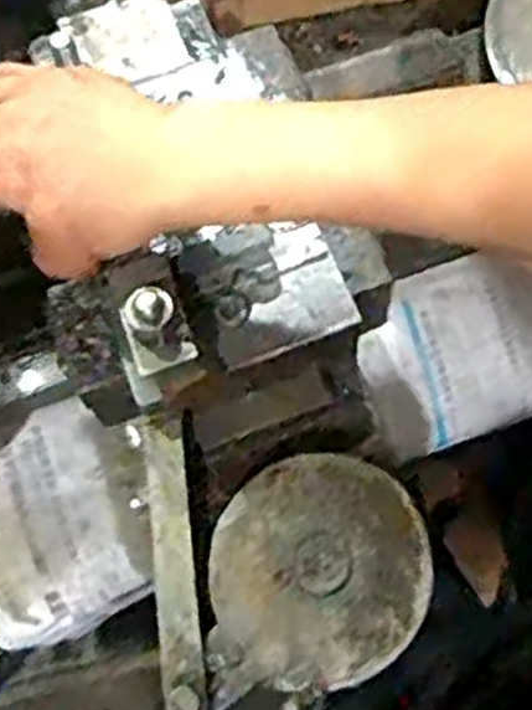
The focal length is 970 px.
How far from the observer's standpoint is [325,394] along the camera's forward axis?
1.658 feet

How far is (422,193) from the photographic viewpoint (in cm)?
36.0

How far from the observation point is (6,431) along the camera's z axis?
0.64 metres

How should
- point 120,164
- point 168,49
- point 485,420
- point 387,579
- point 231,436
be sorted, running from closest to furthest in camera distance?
1. point 120,164
2. point 387,579
3. point 231,436
4. point 168,49
5. point 485,420

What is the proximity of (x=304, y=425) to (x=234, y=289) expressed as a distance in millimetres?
80

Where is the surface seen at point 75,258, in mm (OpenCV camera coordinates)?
(-81, -41, 419)

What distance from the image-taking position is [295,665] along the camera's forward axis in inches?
17.51

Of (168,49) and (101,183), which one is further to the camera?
(168,49)

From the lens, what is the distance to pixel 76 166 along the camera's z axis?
15.24 inches

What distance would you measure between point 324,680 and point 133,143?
0.797 ft

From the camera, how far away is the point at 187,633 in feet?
1.45

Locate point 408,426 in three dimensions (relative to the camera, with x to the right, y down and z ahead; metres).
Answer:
(0.094, 0.046, 0.647)

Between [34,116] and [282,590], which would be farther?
[282,590]

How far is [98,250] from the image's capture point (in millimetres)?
412

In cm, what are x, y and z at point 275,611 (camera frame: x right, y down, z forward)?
(0.5, 11.3, 45.2)

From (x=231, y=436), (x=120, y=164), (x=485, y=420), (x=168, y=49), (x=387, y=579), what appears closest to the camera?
(x=120, y=164)

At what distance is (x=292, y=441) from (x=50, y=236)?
16.6 centimetres

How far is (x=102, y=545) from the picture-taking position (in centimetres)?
64.1

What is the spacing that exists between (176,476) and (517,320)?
0.29 meters

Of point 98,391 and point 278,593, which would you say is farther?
point 98,391

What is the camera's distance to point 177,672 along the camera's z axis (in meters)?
0.44

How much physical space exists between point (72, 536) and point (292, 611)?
0.23 m

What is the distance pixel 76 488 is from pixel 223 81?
0.894 feet
